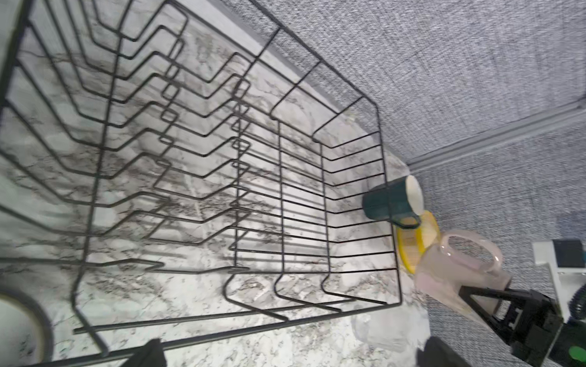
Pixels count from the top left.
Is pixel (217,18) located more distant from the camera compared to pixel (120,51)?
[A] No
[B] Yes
B
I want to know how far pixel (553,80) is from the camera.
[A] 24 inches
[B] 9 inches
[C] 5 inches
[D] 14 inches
A
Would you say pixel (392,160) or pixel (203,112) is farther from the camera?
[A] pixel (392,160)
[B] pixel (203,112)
A
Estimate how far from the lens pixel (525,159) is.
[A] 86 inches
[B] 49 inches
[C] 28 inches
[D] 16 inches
C
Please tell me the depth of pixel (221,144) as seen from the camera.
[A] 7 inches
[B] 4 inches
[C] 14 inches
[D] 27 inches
C
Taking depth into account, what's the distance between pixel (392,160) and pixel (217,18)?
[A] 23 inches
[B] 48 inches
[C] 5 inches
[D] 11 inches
A
